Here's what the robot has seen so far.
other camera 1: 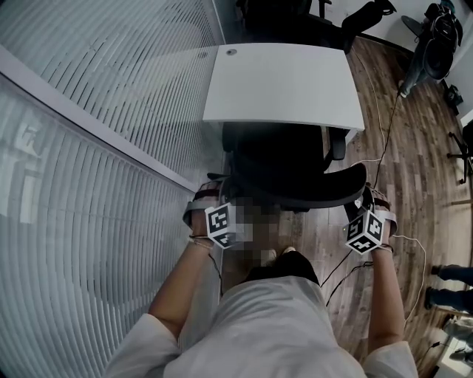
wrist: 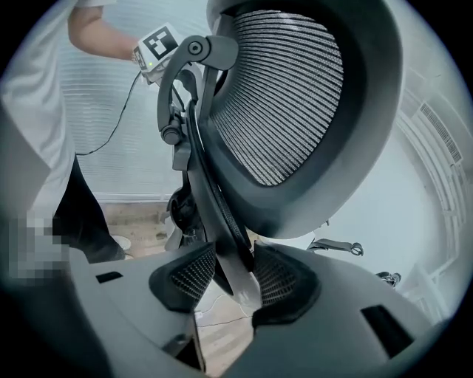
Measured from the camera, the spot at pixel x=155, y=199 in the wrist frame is 34.5 inches away.
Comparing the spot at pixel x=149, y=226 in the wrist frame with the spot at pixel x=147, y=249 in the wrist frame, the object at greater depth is the spot at pixel x=149, y=226 in the wrist frame.
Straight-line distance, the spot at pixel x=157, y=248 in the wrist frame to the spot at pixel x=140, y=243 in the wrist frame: 5.6 inches.
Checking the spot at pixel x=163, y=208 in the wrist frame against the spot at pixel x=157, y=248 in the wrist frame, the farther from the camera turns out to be the spot at pixel x=163, y=208 in the wrist frame.
